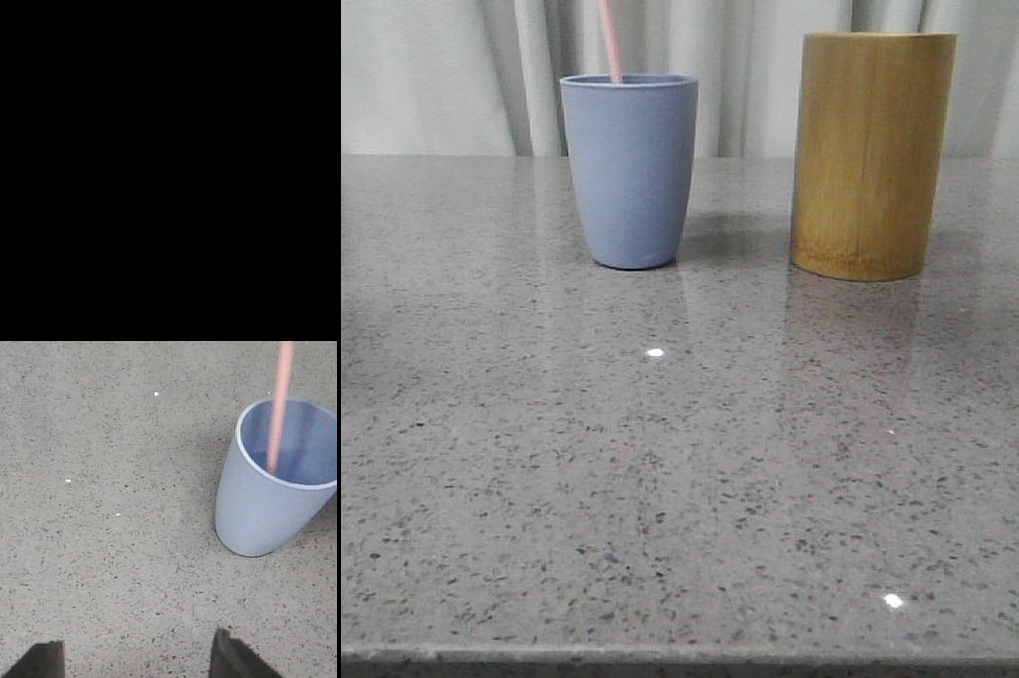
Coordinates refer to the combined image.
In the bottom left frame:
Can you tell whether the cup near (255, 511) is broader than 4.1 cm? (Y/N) Y
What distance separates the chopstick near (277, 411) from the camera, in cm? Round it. approximately 31 cm
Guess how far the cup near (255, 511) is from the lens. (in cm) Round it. approximately 32 cm
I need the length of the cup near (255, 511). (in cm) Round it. approximately 12 cm
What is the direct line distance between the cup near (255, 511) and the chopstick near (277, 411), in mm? approximately 64 mm
